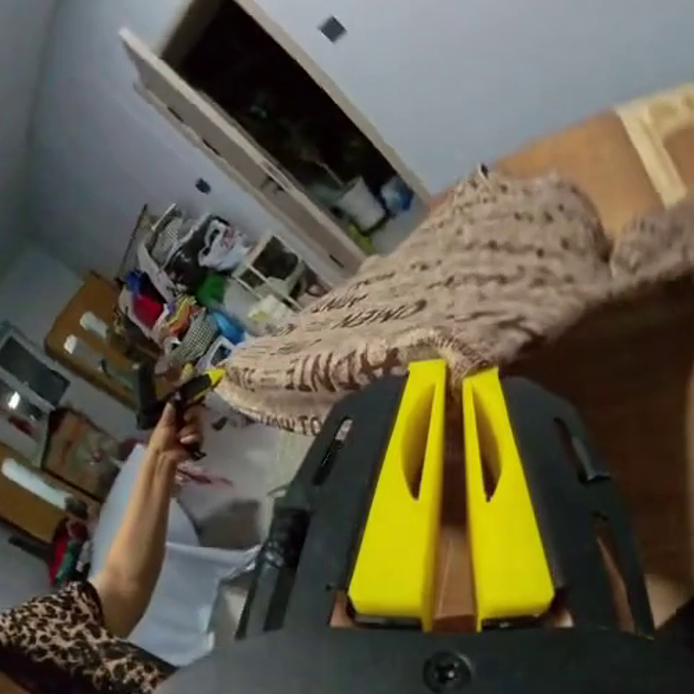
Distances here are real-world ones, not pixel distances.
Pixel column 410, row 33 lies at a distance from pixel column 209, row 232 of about 2.11 m.
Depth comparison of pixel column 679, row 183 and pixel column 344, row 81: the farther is pixel column 344, row 81.
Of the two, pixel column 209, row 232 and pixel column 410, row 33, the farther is pixel column 209, row 232.
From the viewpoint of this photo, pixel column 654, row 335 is 0.51 m away.
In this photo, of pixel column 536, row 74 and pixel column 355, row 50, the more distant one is pixel column 355, row 50.
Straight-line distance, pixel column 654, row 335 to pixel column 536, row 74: 1.58 m.
